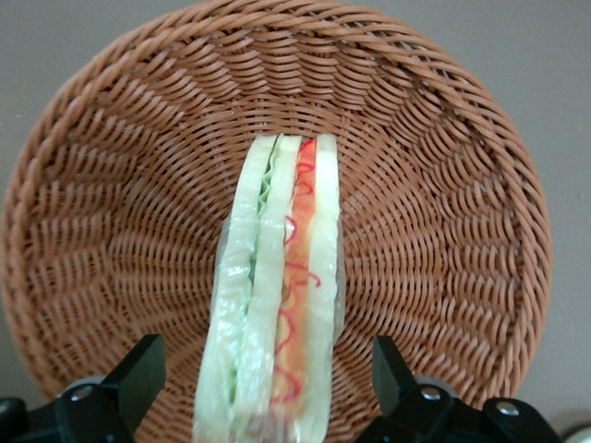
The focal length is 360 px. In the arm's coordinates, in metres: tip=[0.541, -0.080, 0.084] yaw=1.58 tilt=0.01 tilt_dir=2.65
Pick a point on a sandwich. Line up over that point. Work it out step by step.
Sandwich: at (277, 314)
Going straight down, the gripper lands at: (271, 340)
Gap right in the image ≈ 0.004 m
Gap up in the image ≈ 0.022 m
Image right, in the arm's axes = (cos(yaw), sin(yaw)) = (cos(1.58), sin(1.58)) = (-0.009, 1.000)
Image up, in the arm's axes = (-sin(yaw), cos(yaw)) = (-1.000, -0.009)
Move = gap right × image right + gap up × image up = 0.004 × (-0.009, 1.000) + 0.022 × (-1.000, -0.009) = (-0.022, 0.004) m
Goal = tip + move = (0.541, -0.080) + (-0.022, 0.004) = (0.519, -0.076) m
Length of the move = √((-0.022)² + 0.004²) = 0.022 m
Lined up already (within 0.02 m)? 0.022 ≥ 0.02, so no
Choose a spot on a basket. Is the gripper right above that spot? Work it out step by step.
Basket: at (442, 185)
Going straight down, the gripper lands at: (271, 340)
Gap right in the image ≈ 0.101 m
Gap up in the image ≈ 0.067 m
Image right, in the arm's axes = (cos(yaw), sin(yaw)) = (cos(1.58), sin(1.58)) = (-0.009, 1.000)
Image up, in the arm's axes = (-sin(yaw), cos(yaw)) = (-1.000, -0.009)
Move = gap right × image right + gap up × image up = 0.101 × (-0.009, 1.000) + 0.067 × (-1.000, -0.009) = (-0.068, 0.100) m
Goal = tip + move = (0.541, -0.080) + (-0.068, 0.100) = (0.473, 0.020) m
Length of the move = √((-0.068)² + 0.100²) = 0.121 m
Lined up (within 0.02 m)? 0.121 ≥ 0.02, so no
